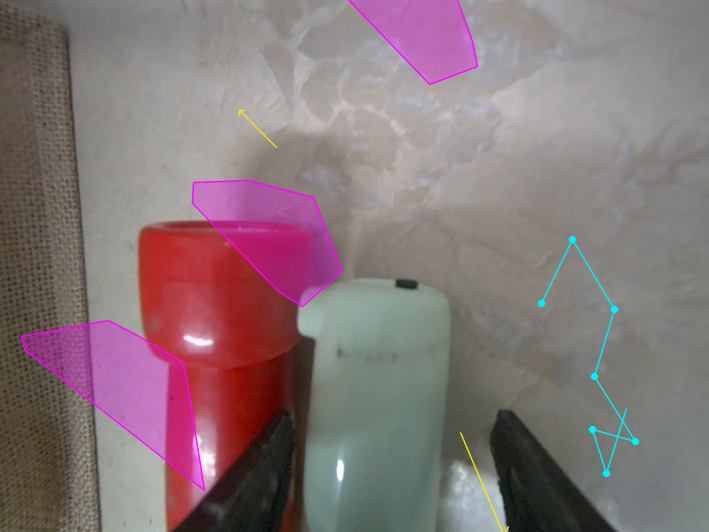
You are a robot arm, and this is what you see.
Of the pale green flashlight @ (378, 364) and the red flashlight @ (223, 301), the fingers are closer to the pale green flashlight.
